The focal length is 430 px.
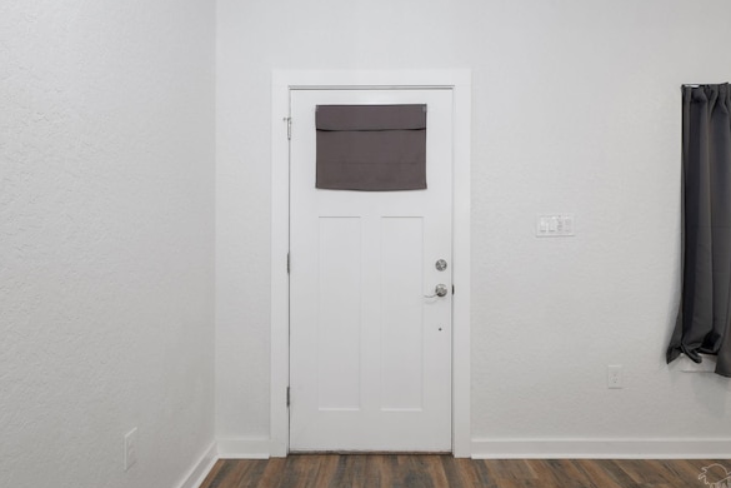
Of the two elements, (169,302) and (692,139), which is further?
(692,139)

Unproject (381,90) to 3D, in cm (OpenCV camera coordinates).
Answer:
(9, -85, 239)

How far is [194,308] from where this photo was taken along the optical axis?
7.00 ft

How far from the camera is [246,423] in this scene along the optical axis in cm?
241

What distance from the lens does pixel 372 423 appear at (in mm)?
2405

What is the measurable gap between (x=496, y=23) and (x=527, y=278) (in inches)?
55.3

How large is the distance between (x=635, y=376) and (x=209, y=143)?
2.63 metres

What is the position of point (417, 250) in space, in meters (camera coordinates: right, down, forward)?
(0.29, 0.04, 2.40)

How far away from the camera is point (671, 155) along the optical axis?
2360 mm

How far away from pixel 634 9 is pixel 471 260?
5.34 feet

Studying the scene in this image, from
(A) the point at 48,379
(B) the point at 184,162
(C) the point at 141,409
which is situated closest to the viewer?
(A) the point at 48,379

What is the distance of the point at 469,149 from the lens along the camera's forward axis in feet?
7.74

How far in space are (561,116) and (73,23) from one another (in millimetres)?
2219

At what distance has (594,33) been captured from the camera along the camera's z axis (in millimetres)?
2350

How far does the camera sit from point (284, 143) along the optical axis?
7.82ft

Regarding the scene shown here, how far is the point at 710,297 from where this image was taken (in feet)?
7.48

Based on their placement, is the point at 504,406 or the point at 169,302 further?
the point at 504,406

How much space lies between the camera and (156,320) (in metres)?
1.77

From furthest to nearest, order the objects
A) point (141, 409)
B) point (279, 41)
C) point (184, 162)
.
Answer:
point (279, 41) → point (184, 162) → point (141, 409)

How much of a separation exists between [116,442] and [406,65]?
2.16 meters

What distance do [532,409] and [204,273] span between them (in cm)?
191

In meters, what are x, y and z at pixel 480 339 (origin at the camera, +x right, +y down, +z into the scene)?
(0.63, 0.53, 2.39)
